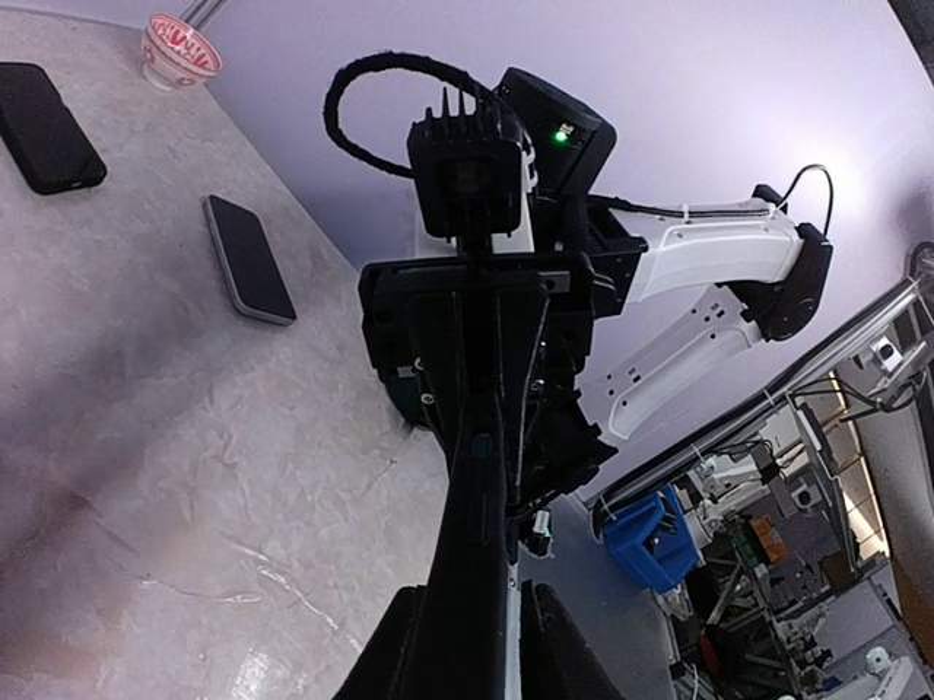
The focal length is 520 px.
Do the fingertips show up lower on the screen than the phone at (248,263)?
yes
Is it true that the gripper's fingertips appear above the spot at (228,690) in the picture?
yes
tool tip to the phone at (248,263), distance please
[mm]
413
